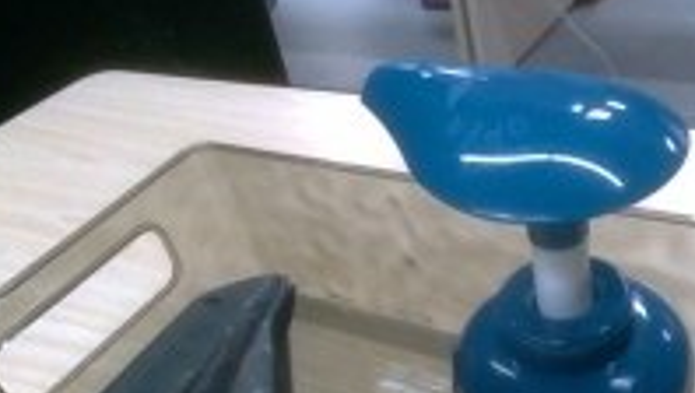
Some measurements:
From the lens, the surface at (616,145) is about 8.6 centimeters away.
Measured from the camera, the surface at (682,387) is 10.4 centimeters away.
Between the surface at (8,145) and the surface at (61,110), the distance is 4.8 centimeters.
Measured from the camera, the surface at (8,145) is 57.3 centimeters away.
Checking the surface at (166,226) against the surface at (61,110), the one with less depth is the surface at (166,226).
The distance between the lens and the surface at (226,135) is 51.2 centimeters.
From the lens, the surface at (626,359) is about 10.3 centimeters away.
